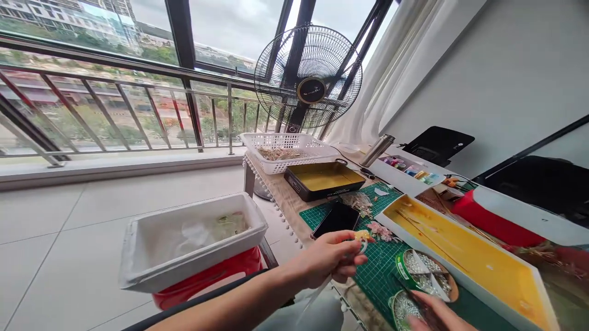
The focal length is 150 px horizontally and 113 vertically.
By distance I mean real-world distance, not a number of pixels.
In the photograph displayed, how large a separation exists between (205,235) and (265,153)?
40.3cm

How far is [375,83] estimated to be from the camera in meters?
1.650

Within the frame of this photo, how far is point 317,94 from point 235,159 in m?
0.908

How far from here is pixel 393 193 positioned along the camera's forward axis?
57.0 cm

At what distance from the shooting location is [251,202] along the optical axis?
49.3 cm

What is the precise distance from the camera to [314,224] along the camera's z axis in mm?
361

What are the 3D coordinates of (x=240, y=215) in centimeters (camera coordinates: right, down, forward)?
(-23.8, 26.3, 58.3)

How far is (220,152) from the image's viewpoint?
59.74 inches

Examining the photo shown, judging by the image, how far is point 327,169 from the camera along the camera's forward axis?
0.625 meters

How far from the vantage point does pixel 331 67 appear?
1428 millimetres

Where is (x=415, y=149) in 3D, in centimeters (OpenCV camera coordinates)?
(158.3, -30.9, 198.2)

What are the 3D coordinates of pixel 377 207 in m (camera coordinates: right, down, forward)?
(0.256, 0.179, 0.475)

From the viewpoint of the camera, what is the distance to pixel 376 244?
350 millimetres

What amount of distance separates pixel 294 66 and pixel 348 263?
1790mm

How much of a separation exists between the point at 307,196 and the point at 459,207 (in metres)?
0.634

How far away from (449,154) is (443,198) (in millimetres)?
1633

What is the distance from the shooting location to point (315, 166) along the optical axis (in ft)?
2.066

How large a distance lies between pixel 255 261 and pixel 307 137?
74.1 cm
